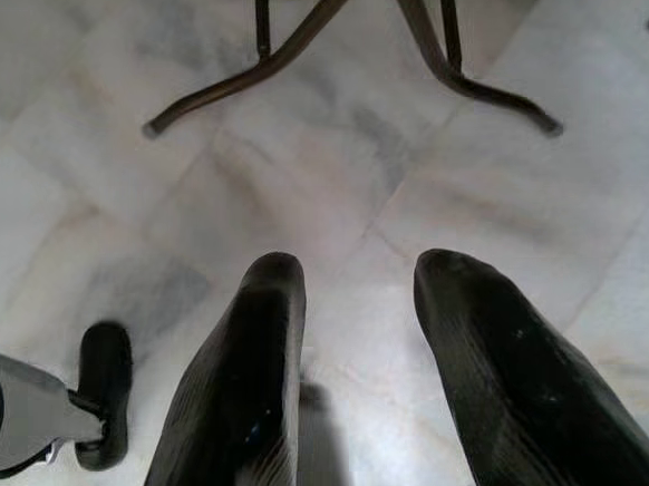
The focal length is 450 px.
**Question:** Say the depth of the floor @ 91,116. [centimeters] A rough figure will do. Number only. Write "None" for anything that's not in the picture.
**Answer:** 69

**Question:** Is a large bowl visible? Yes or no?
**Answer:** No

